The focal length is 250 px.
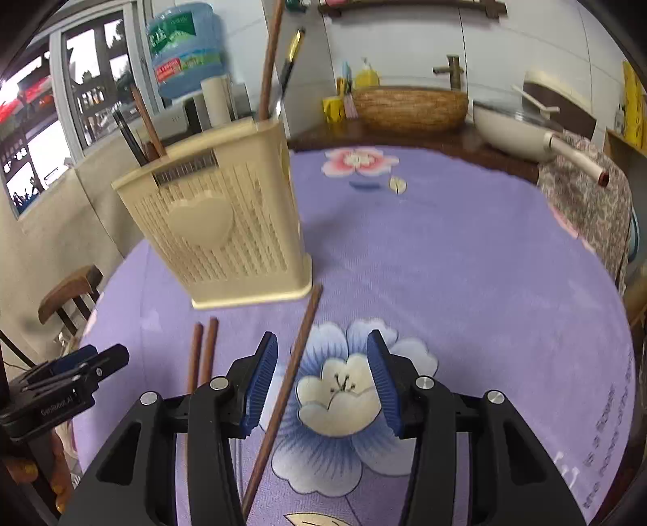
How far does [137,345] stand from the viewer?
0.699ft

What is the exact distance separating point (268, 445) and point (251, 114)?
88.7cm

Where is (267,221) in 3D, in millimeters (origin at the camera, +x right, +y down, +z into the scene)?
(-40, -37, 173)

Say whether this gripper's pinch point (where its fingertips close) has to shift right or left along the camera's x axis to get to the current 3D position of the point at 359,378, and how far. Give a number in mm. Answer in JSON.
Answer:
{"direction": "right", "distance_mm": 25}

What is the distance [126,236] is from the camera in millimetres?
767

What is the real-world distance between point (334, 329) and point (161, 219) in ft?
0.548

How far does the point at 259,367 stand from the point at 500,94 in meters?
1.144

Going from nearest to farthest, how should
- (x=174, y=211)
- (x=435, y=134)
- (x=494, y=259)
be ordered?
1. (x=174, y=211)
2. (x=494, y=259)
3. (x=435, y=134)

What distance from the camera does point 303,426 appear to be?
14.7 cm

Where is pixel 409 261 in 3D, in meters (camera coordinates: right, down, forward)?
(0.088, -0.012, 0.244)

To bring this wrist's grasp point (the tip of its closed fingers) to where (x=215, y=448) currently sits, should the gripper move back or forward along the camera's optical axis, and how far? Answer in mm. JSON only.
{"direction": "back", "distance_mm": 83}

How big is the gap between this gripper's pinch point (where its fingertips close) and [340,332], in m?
0.072

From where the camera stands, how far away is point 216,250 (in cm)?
18.8

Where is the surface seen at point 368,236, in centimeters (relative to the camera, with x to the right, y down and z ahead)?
(5.2, -4.3, 28.4)

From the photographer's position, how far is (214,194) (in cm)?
15.3

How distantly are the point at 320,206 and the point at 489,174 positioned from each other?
0.321 metres

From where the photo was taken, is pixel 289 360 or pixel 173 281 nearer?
pixel 289 360

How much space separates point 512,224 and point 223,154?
331 mm

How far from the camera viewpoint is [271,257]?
0.200 m

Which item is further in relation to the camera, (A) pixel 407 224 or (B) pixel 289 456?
(A) pixel 407 224

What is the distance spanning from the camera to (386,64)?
0.742 meters

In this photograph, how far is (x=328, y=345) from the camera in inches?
7.57

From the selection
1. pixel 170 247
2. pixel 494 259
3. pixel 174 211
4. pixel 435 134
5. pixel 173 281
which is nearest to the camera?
pixel 174 211

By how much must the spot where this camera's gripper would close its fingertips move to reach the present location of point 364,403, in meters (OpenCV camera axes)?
(0.027, 0.053, 0.024)

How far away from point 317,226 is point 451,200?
0.197m

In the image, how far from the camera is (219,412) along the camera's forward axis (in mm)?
65

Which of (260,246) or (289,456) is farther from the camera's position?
(260,246)
